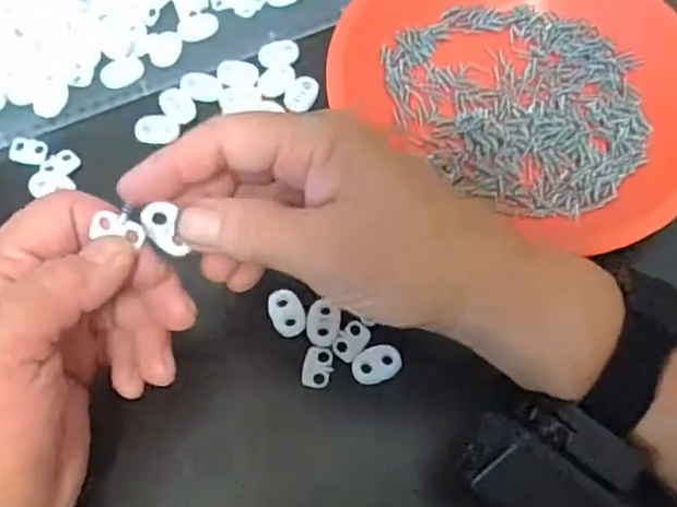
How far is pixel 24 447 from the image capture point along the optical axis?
0.197 metres

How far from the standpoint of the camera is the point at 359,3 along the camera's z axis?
1.169 ft

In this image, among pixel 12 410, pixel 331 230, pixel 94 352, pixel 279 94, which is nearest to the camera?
pixel 12 410

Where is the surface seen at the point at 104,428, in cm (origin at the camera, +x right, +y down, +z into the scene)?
(-10.7, 8.0, 30.6)

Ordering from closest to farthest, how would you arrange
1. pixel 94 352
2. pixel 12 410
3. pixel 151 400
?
pixel 12 410
pixel 94 352
pixel 151 400

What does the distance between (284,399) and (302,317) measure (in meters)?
0.062

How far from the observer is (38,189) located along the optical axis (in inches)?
13.06

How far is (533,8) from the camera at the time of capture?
0.384 metres

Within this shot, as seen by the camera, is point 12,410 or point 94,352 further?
point 94,352

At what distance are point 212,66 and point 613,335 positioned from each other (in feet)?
0.821

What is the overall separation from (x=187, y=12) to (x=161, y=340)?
206 millimetres

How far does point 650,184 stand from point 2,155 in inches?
12.84

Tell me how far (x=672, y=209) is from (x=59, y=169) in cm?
29.9

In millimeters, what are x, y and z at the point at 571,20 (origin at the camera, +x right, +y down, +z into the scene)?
(133, -133, 381)

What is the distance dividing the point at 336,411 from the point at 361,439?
0.019m

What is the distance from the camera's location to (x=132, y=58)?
35.7cm

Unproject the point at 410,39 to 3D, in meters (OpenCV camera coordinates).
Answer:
(0.040, -0.119, 0.373)

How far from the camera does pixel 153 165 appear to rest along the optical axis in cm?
23.5

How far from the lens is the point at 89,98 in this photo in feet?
1.154

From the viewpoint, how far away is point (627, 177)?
337 mm

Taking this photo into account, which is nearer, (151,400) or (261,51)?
(151,400)

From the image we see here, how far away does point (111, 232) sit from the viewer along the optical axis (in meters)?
0.230
